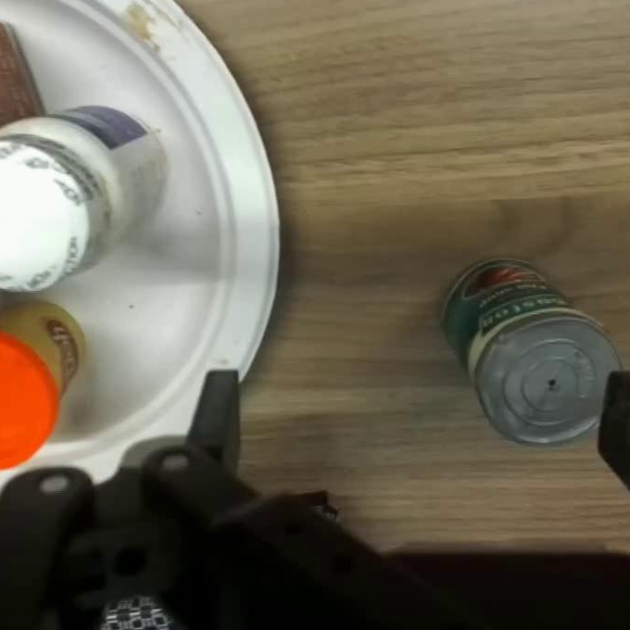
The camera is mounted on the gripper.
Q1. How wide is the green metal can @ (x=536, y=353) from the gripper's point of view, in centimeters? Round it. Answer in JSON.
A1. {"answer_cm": 4}

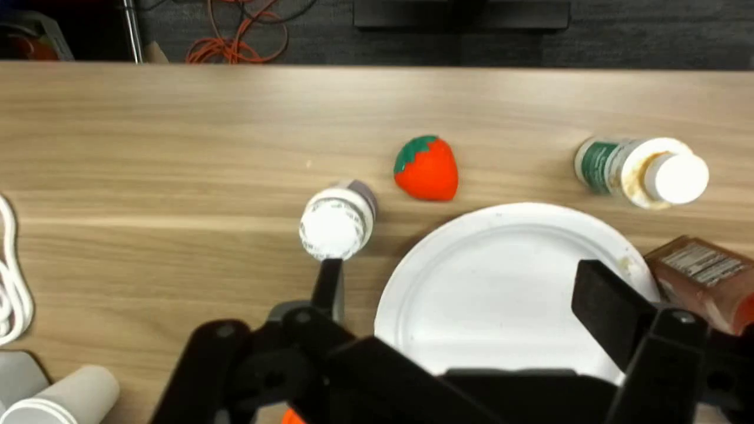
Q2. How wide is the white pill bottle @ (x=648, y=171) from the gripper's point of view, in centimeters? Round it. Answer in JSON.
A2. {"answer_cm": 4}

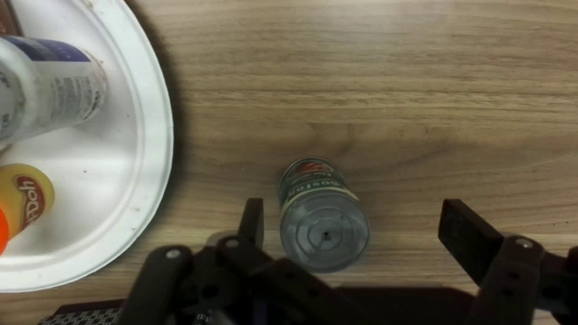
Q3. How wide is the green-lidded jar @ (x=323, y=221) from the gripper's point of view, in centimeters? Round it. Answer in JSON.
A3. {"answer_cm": 4}

